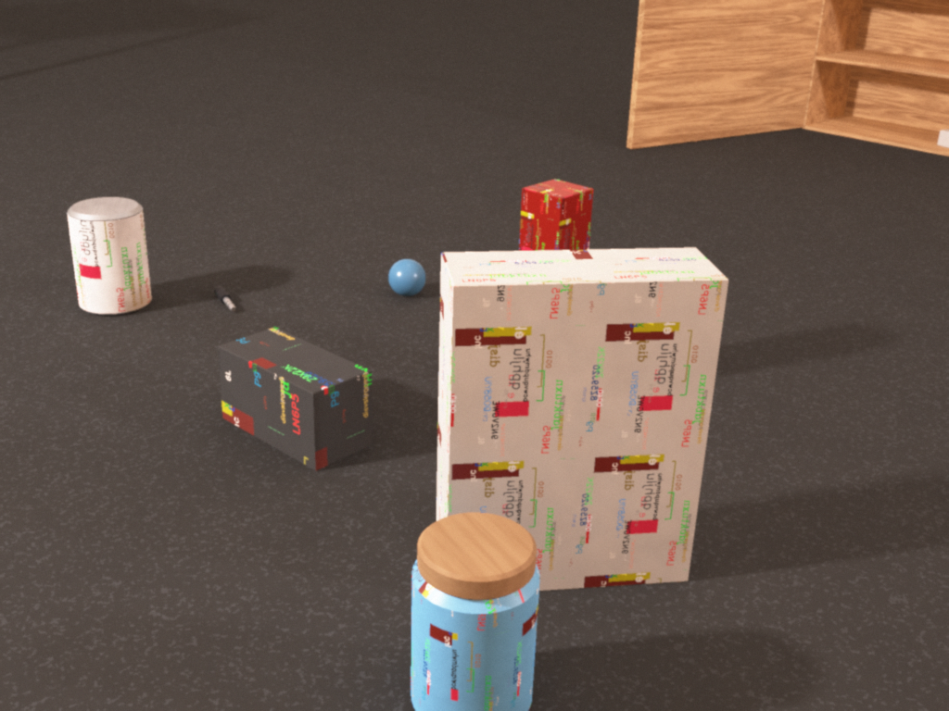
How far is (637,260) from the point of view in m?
0.67

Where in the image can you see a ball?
(407, 277)

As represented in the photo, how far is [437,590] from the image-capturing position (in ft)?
1.85

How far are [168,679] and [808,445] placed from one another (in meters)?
0.56

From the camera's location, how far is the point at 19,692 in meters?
0.62

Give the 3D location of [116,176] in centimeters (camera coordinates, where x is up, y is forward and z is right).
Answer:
(27.0, 162.5, -54.0)

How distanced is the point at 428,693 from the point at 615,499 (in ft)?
0.61

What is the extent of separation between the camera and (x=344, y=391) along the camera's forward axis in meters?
0.85

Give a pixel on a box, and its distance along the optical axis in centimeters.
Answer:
(580, 404), 66.6 centimeters

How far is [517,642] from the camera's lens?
0.57 m

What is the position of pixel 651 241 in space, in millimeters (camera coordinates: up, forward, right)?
(150, 1417, 232)

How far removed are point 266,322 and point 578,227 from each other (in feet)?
1.23

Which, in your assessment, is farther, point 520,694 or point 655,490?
point 655,490

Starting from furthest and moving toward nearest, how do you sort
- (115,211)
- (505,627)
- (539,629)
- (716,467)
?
(115,211)
(716,467)
(539,629)
(505,627)

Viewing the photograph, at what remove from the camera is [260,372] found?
0.87 m

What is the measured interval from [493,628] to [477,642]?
12 millimetres

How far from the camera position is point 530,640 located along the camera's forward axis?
23.04 inches

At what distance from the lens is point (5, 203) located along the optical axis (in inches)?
58.42

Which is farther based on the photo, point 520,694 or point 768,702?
point 768,702
